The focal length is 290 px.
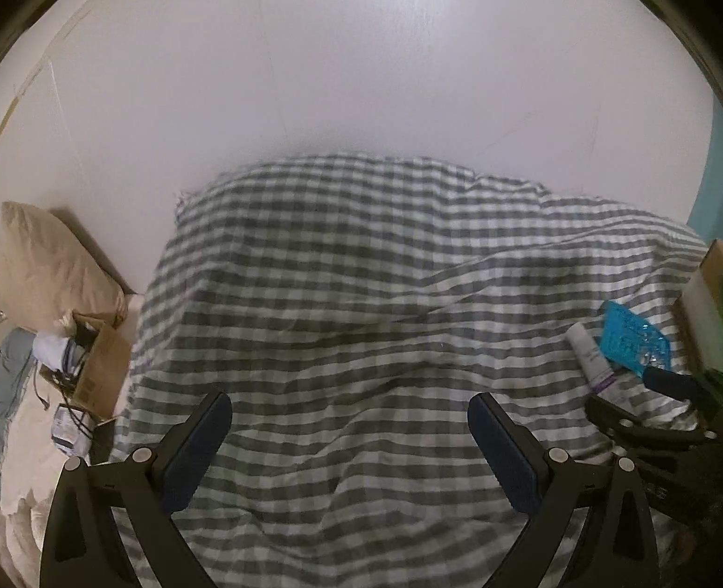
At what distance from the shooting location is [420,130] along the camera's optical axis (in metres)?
0.28

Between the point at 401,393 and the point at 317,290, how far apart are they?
0.10 metres

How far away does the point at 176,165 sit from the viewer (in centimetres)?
30.6

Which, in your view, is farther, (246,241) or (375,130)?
(375,130)

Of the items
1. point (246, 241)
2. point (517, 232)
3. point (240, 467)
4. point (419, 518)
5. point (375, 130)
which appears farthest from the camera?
point (375, 130)

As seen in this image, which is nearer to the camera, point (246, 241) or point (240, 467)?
point (240, 467)

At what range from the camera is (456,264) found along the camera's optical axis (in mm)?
245

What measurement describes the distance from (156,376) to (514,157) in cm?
41.3

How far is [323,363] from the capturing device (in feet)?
0.67

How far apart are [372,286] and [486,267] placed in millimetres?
101

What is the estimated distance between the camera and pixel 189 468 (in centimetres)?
6.3

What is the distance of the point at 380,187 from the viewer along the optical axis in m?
0.26

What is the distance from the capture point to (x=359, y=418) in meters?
0.18

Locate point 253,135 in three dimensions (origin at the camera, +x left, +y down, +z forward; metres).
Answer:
(0.123, -0.188, 0.285)

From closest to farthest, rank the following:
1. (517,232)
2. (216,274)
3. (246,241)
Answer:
1. (216,274)
2. (246,241)
3. (517,232)

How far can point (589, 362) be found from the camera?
0.17 metres

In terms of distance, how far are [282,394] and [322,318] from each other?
6.3 centimetres

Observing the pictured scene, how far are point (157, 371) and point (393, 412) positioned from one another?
0.567 ft

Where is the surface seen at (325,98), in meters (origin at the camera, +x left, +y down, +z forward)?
(0.036, -0.209, 0.256)

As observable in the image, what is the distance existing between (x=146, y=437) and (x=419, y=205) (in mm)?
293

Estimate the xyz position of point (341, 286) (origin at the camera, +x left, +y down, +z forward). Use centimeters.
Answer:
(1.6, -0.5, 22.4)

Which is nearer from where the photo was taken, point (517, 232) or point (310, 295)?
point (310, 295)

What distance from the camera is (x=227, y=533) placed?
11.2 centimetres
